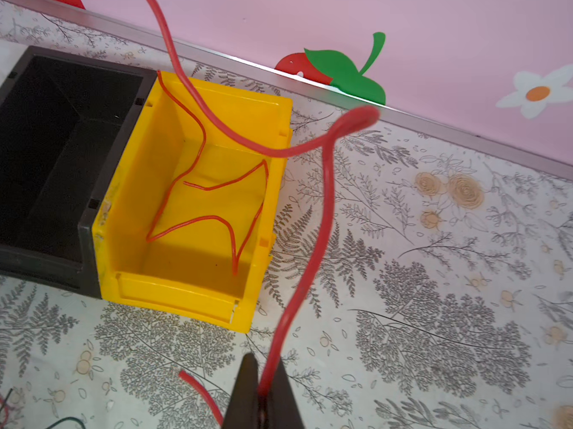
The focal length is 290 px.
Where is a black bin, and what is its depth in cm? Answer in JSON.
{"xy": [18, 189], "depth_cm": 25.8}
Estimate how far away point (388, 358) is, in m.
0.248
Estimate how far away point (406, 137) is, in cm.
33.3
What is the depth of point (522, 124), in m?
0.330
